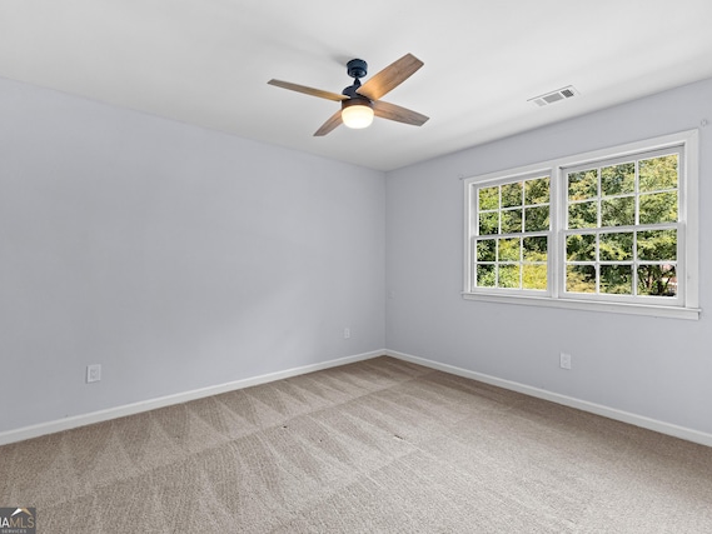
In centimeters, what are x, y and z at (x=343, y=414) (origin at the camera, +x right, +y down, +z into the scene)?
(-10, 125, 305)

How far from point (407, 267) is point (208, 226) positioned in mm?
2485

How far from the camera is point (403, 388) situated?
3681 mm

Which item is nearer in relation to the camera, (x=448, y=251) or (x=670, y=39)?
(x=670, y=39)

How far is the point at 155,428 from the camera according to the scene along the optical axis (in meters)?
2.78

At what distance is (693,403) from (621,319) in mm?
702

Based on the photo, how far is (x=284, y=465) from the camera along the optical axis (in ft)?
7.46

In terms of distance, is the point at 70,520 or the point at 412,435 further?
the point at 412,435

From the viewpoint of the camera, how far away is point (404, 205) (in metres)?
4.78

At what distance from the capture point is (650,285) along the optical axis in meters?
2.88

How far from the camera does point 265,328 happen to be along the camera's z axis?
3875 mm

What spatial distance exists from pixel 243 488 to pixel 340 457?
633 mm

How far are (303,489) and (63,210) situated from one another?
2.65 m

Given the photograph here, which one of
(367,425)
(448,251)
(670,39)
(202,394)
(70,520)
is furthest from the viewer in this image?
(448,251)

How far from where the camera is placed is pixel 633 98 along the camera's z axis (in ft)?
9.23

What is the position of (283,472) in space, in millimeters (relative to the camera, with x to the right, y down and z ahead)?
(-443, 1256, 2206)

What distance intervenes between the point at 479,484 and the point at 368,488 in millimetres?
648

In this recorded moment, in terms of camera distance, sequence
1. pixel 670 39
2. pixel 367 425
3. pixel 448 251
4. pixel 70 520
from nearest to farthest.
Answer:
1. pixel 70 520
2. pixel 670 39
3. pixel 367 425
4. pixel 448 251

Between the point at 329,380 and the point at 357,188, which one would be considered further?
the point at 357,188

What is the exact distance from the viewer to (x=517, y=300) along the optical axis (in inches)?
142

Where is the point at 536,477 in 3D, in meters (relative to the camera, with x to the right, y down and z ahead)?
(1.08, 1.26, 2.15)

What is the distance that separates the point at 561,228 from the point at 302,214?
8.81ft

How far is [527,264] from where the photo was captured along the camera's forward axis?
366 centimetres
